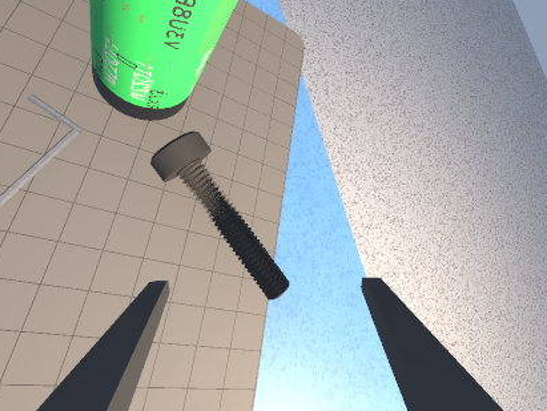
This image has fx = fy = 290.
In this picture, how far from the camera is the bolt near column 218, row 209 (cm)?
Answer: 15.5 cm
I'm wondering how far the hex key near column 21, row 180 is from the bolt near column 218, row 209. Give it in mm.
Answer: 89 mm
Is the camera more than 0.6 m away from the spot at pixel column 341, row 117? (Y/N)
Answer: Y
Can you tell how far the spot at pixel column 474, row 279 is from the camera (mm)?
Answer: 1667 mm
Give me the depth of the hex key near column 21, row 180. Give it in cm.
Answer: 12.8 cm
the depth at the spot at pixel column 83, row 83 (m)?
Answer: 0.151 m
